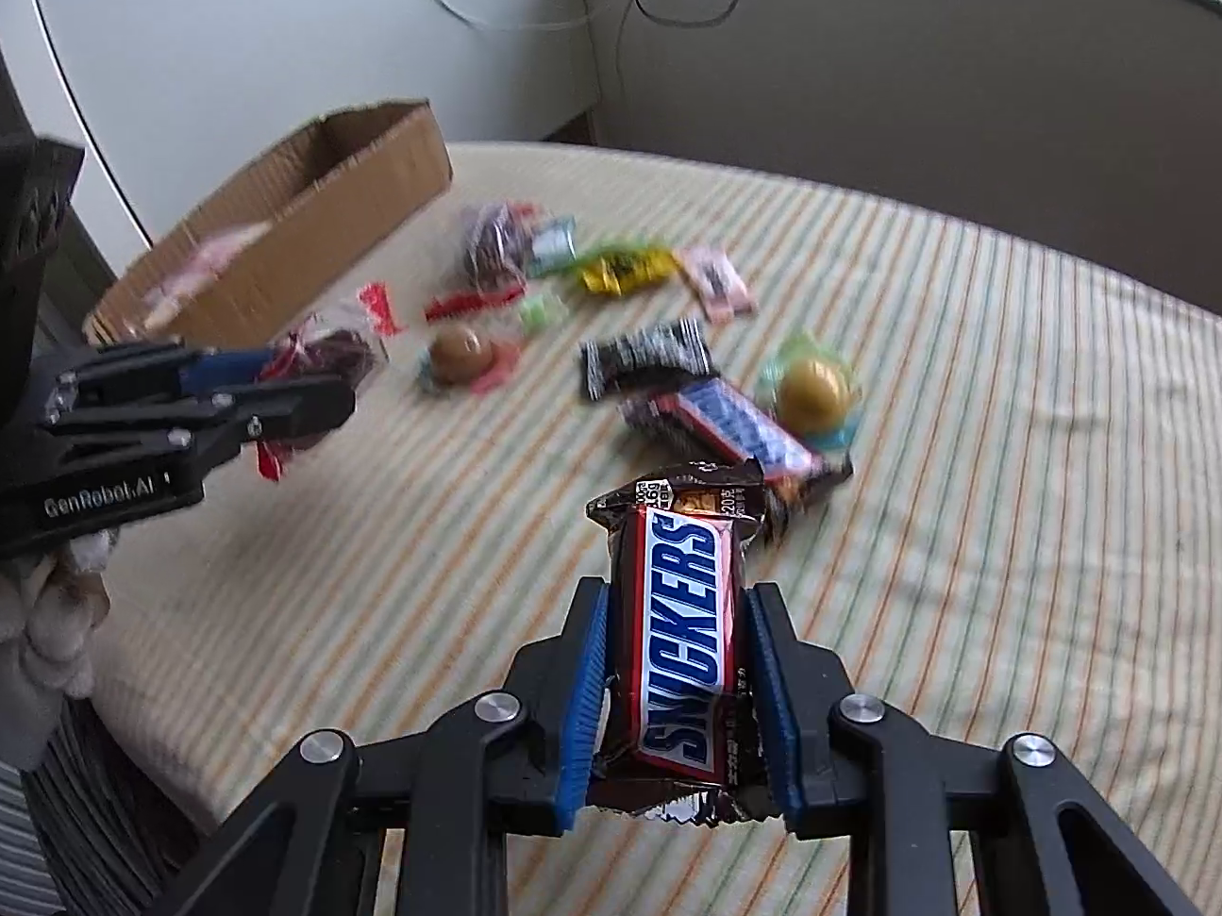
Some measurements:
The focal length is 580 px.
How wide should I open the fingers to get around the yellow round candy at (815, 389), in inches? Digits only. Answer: 1.0
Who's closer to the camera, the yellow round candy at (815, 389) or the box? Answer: yellow round candy
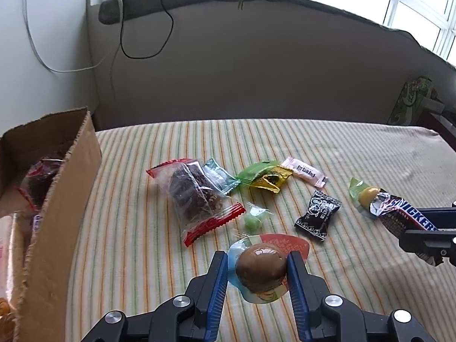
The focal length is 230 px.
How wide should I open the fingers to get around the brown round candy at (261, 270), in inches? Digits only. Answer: 1.0
